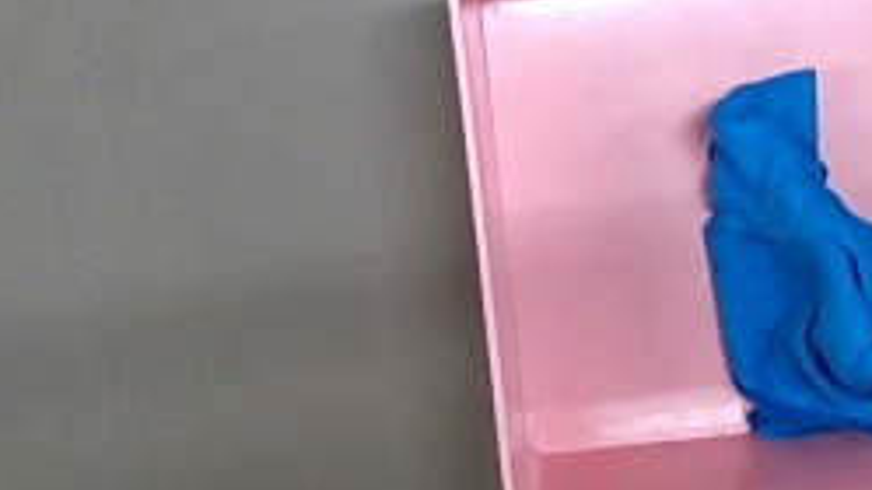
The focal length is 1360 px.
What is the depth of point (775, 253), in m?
0.588
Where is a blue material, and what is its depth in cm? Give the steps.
Position in the image: (838, 306)
Edges: (801, 70), (866, 428)
Size in the image = √((866 - 801)² + (428 - 70)²) = 364 px
Real size ≈ 16.2 cm
Distance from the camera = focal length × real size / size in the image = 1360 × 16.2 / 364 = 60.5 cm
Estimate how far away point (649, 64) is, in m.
0.611
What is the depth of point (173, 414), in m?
0.632
